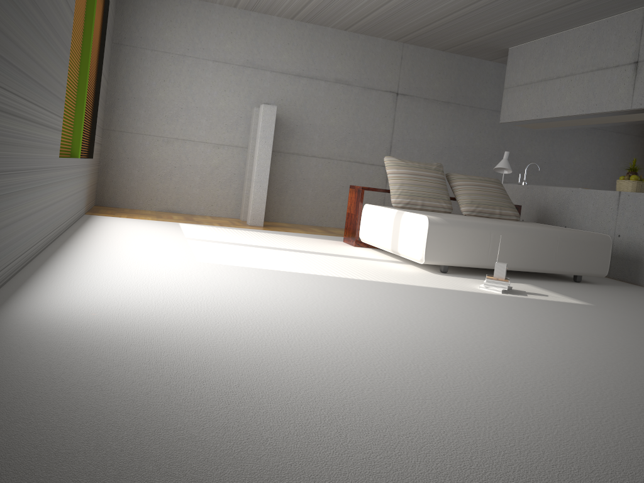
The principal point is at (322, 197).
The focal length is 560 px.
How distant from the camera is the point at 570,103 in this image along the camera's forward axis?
733 cm

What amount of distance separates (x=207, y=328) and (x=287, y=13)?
6.66 meters

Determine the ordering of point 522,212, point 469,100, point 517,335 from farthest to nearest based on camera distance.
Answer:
1. point 469,100
2. point 522,212
3. point 517,335

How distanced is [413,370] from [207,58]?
6.89 metres

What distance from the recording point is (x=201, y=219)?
7652 millimetres

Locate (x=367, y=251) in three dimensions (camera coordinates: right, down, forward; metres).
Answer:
(0.51, 0.61, 6.20)

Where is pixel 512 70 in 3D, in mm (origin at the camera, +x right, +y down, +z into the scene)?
(2947, -1966, 8612)

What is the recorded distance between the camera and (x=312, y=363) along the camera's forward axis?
2.21 meters

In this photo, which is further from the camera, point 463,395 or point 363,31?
point 363,31

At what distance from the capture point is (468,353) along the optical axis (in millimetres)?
2623

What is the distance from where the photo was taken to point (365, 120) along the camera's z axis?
356 inches

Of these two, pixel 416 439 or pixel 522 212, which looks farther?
pixel 522 212

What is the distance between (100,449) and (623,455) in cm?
151

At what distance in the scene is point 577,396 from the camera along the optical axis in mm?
2189

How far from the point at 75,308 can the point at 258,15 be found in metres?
6.69

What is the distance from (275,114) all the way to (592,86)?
13.5 ft

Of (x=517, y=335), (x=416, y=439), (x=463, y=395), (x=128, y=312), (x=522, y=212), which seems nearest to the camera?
(x=416, y=439)

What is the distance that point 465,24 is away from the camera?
7.79 metres

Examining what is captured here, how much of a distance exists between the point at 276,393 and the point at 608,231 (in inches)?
230

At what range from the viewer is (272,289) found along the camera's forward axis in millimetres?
3541

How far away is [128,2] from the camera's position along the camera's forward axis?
787 cm

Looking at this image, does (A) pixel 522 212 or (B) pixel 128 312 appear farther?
(A) pixel 522 212

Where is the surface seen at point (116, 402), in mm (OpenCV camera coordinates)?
(-612, 609, 1651)
